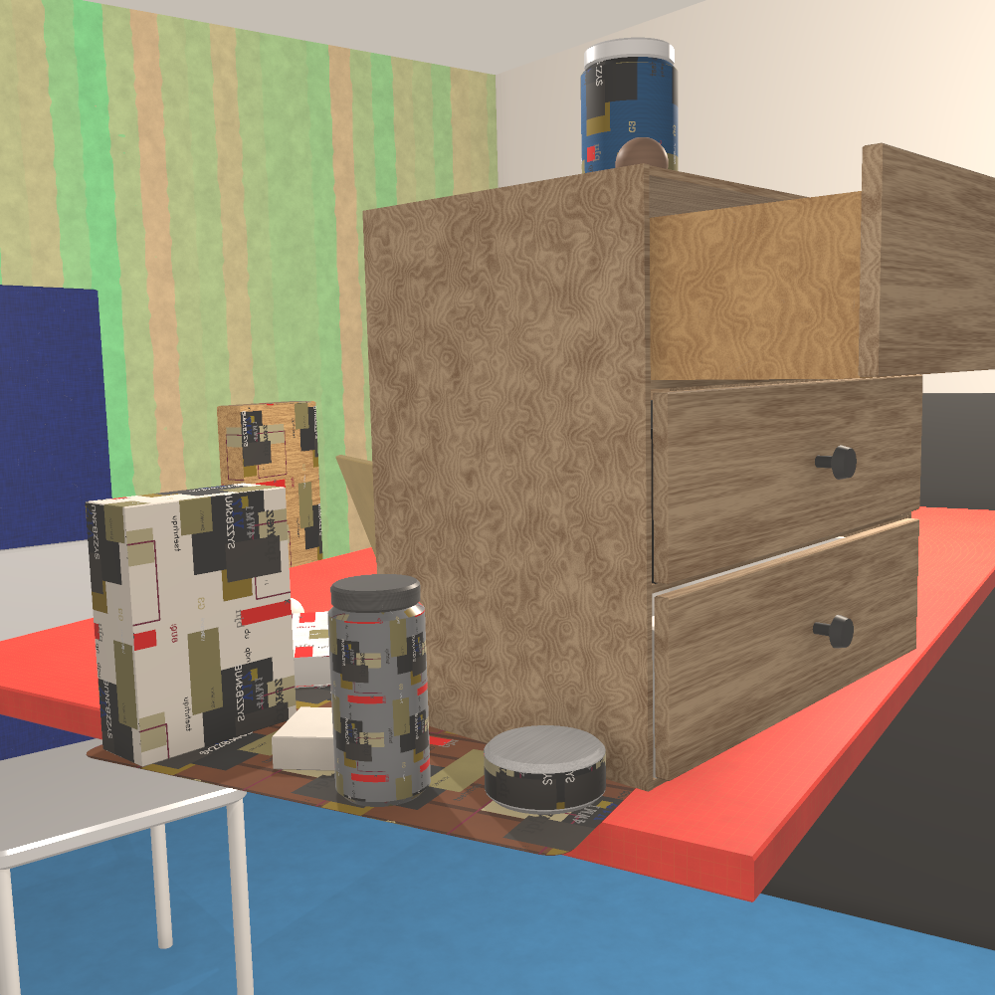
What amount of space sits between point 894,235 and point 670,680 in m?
0.322

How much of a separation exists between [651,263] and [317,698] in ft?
1.658

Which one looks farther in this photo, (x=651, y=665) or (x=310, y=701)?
(x=310, y=701)

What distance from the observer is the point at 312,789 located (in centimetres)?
77.7

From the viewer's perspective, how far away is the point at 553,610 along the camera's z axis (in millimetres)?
799

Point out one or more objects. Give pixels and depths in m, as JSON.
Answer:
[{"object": "box", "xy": [190, 617], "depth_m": 0.850}]

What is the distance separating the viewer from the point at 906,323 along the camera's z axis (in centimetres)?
64.9

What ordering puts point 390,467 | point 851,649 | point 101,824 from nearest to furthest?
point 390,467 < point 851,649 < point 101,824

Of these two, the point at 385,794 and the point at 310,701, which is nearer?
the point at 385,794

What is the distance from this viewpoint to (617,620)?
0.760 meters

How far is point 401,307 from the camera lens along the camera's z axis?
0.873 m

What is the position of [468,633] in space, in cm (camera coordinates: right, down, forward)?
(-2.3, 10.8, 86.2)

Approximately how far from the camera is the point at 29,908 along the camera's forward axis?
93.81 inches

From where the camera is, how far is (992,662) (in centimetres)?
206.2

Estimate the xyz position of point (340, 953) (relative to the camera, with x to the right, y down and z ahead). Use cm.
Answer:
(-31.4, 91.3, 217.1)

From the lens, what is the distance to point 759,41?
3936 millimetres

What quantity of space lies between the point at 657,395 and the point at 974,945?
1899 mm

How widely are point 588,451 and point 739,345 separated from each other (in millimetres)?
133
